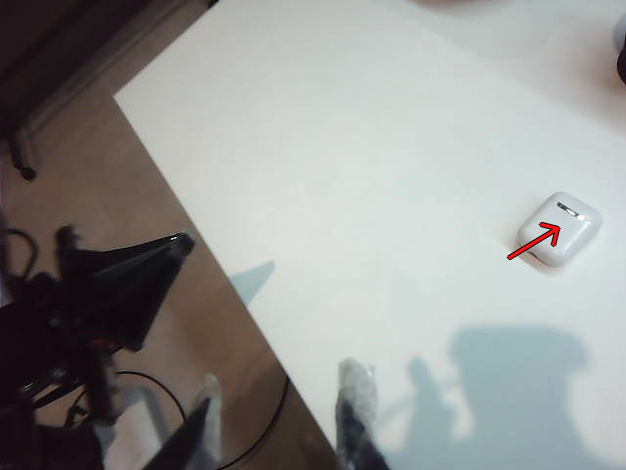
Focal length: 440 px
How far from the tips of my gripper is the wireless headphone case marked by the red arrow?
around 31.2 centimeters
